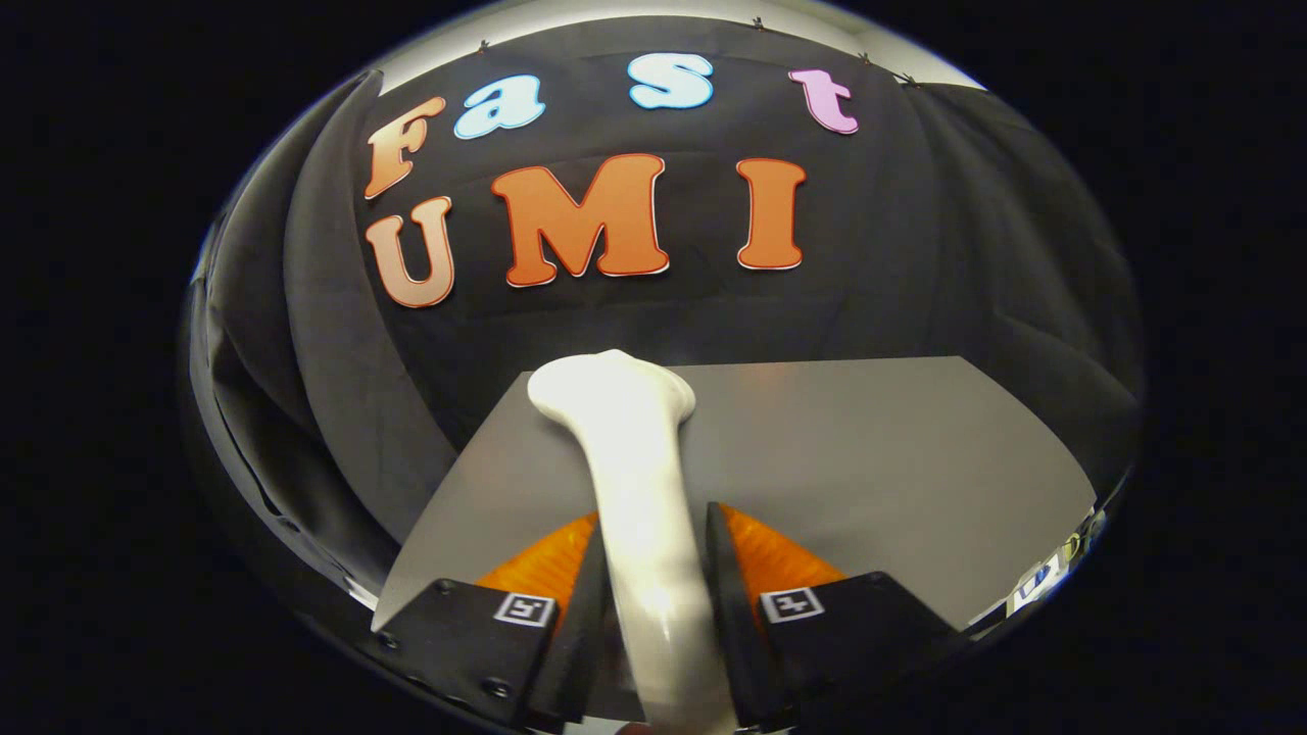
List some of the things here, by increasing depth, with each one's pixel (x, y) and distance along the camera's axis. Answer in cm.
1. orange letter: [429, 214], 59.1 cm
2. orange letter: [619, 200], 65.5 cm
3. orange letter: [770, 244], 75.5 cm

